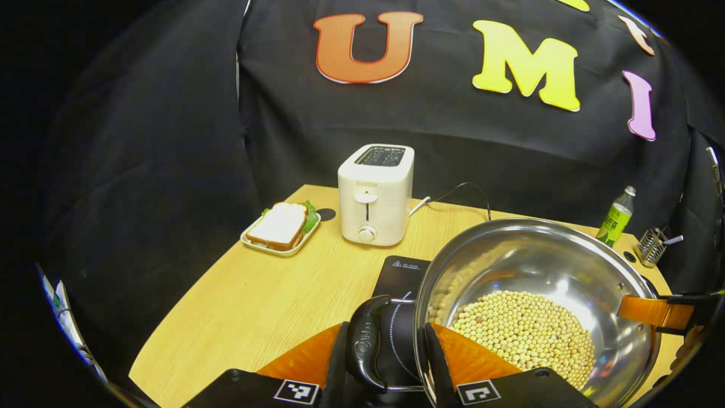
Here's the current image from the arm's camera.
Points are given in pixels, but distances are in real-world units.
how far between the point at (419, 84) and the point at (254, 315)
27.5 inches
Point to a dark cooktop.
(398, 278)
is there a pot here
yes
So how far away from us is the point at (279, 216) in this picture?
18.3 inches
